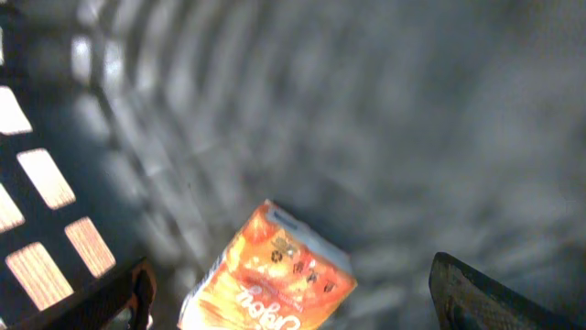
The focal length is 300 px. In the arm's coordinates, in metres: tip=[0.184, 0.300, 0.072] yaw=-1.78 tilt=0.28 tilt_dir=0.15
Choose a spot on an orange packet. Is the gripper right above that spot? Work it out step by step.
Orange packet: pixel (277, 283)
Going straight down, the gripper lands at: (299, 234)
Offset right in the picture ≈ -0.008 m
Offset up in the picture ≈ -0.020 m
Picture right, in the arm's axes = (cos(yaw), sin(yaw)) = (cos(-1.78), sin(-1.78)) = (-0.208, -0.978)
Picture up, in the arm's axes = (-sin(yaw), cos(yaw)) = (0.978, -0.208)
Move = offset right × picture right + offset up × picture up = -0.008 × (-0.208, -0.978) + (-0.020) × (0.978, -0.208) = (-0.018, 0.012) m
Target = tip + move = (0.184, 0.300) + (-0.018, 0.012) = (0.166, 0.312) m
Length of the move = √((-0.018)² + 0.012²) = 0.022 m
Lined up (within 0.02 m)? 0.022 ≥ 0.02, so no
